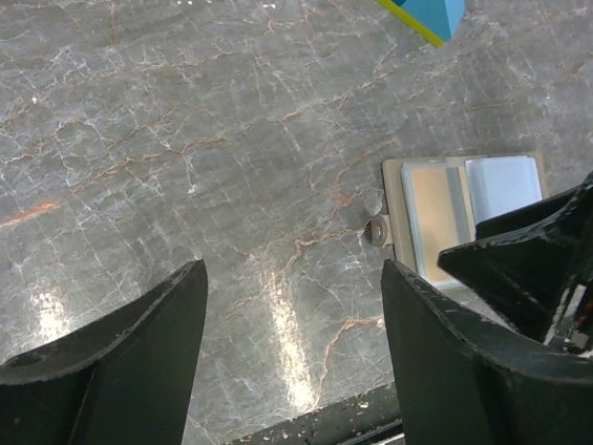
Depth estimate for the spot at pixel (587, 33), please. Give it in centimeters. 44.5 cm from the camera.
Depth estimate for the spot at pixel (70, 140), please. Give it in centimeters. 27.7 cm from the camera.
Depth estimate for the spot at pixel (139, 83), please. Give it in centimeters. 29.4 cm from the camera.
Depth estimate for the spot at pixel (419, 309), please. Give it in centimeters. 10.6 cm from the camera.
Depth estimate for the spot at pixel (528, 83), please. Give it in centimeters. 40.8 cm from the camera.
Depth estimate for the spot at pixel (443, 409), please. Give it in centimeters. 8.9 cm from the camera.
